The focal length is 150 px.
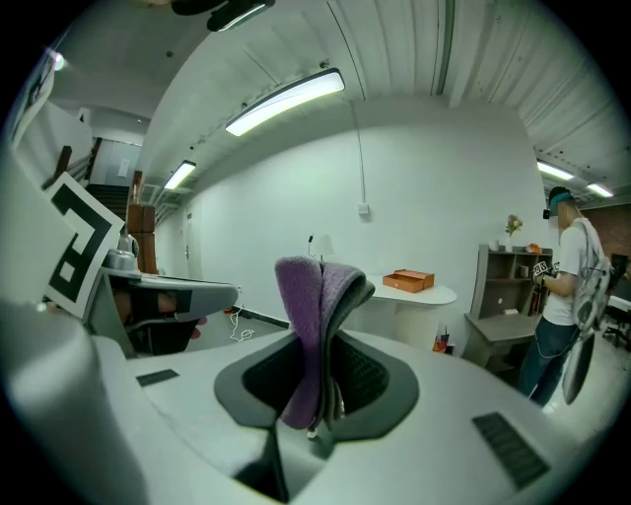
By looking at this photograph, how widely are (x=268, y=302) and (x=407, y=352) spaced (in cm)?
199.0

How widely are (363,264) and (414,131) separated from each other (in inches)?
51.65

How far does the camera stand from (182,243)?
3.168m

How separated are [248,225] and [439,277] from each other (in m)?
2.188

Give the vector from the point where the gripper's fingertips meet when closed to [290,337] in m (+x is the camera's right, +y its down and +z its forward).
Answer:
(-0.010, -0.001, -0.020)

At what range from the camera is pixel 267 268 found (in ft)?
5.857

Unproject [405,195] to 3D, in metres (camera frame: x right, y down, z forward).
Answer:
(0.723, -0.496, 1.069)

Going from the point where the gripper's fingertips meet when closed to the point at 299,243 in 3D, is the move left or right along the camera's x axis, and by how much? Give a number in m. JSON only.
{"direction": "left", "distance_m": 0.189}

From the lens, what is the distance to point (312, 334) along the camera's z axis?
0.089 m

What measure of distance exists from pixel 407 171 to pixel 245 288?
2381mm

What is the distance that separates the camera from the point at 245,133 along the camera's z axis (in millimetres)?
1600

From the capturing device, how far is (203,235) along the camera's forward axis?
253.7 centimetres

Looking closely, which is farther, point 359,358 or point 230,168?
point 230,168

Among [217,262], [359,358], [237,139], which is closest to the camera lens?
[359,358]

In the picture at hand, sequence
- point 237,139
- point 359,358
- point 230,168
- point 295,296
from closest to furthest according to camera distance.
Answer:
point 359,358 < point 295,296 < point 237,139 < point 230,168

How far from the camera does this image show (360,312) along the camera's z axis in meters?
1.322

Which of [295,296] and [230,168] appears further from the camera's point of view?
[230,168]

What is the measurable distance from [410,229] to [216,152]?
2.995 m

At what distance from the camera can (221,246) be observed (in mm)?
2237

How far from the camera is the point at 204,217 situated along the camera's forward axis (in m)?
2.479

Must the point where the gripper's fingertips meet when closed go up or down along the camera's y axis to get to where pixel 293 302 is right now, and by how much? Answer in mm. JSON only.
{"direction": "up", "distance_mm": 22}

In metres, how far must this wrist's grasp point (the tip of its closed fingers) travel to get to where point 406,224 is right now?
1.266

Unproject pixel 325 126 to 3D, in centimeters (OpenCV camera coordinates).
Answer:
(8.6, -138.9, 129.6)

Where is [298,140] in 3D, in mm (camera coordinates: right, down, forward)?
(-225, -1330, 1449)

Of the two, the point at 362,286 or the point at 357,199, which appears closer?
the point at 362,286

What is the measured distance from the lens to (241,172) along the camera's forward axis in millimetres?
1901

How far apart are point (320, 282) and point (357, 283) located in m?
0.026
